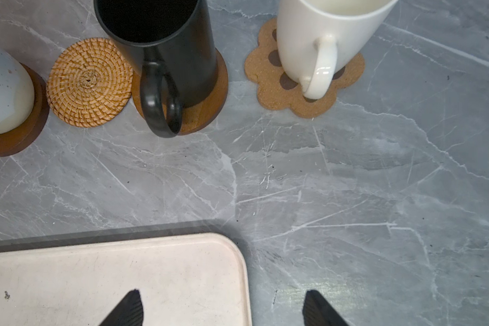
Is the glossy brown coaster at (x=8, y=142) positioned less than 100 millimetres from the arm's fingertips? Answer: no
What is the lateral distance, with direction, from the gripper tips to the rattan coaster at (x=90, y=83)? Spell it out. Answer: one hundred sixty-five millimetres to the left
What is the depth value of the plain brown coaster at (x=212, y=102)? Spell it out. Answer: two hundred fifty-two millimetres
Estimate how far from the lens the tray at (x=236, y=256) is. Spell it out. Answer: two hundred twenty-seven millimetres
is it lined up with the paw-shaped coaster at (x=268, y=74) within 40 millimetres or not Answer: no
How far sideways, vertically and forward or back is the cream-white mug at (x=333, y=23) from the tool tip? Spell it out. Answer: sixty-eight millimetres to the right, then one hundred two millimetres up, then one hundred sixteen millimetres forward
